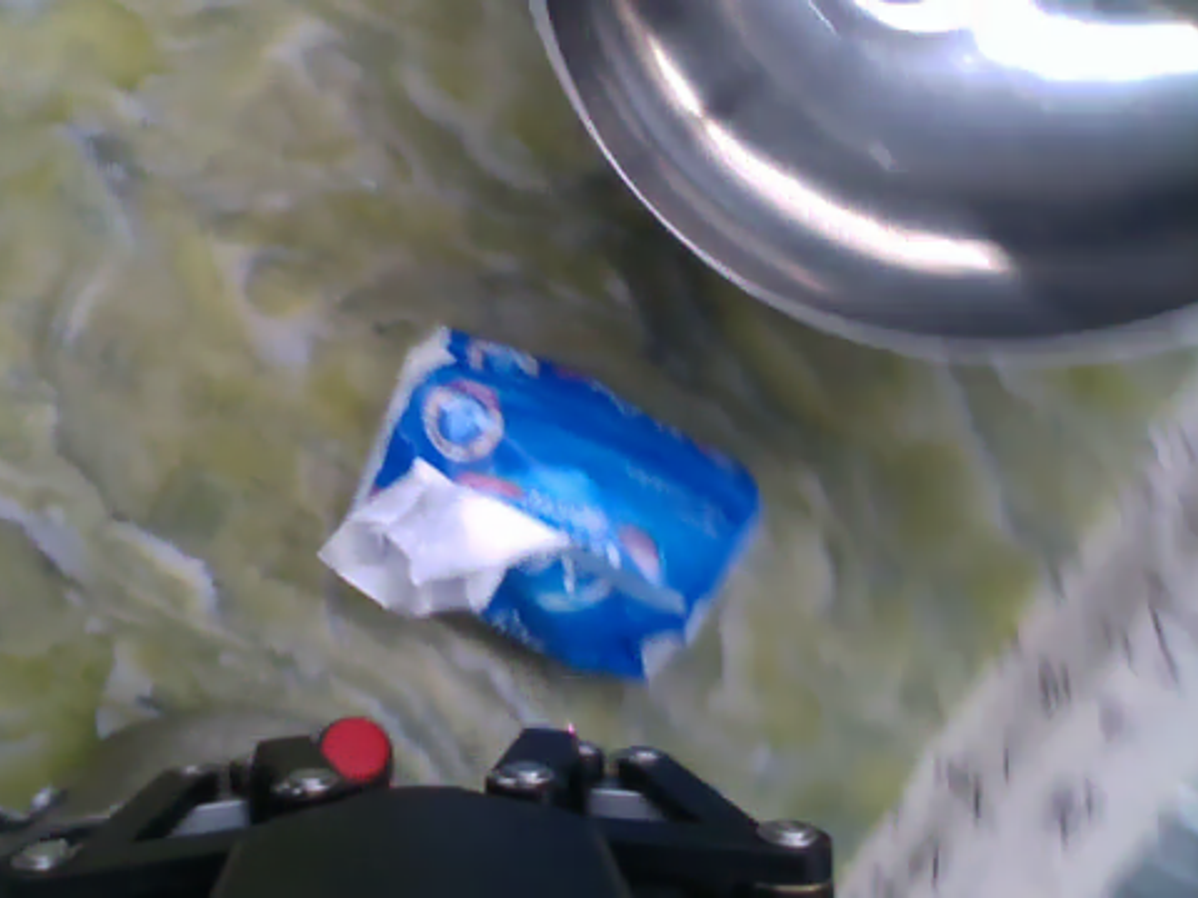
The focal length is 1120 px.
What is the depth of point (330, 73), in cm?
44.0
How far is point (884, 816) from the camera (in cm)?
49.3
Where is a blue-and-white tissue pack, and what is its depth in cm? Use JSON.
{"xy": [547, 520], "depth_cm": 42.8}
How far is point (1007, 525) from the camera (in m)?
0.454
